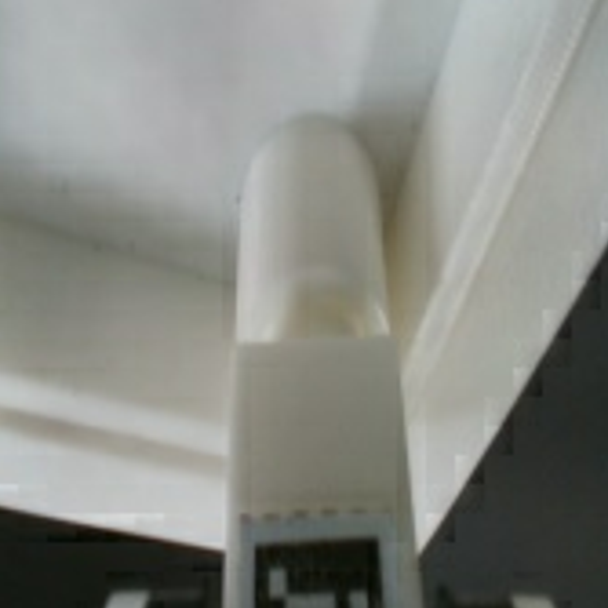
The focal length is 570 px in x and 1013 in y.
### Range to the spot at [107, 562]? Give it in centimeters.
21.7 cm

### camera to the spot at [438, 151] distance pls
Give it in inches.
4.7 in

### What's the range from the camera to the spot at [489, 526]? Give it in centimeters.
21.4 cm

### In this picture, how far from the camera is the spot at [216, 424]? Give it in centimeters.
12.8 cm

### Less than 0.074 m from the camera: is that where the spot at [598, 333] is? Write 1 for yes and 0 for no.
0

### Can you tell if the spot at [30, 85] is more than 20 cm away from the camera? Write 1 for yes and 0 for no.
0

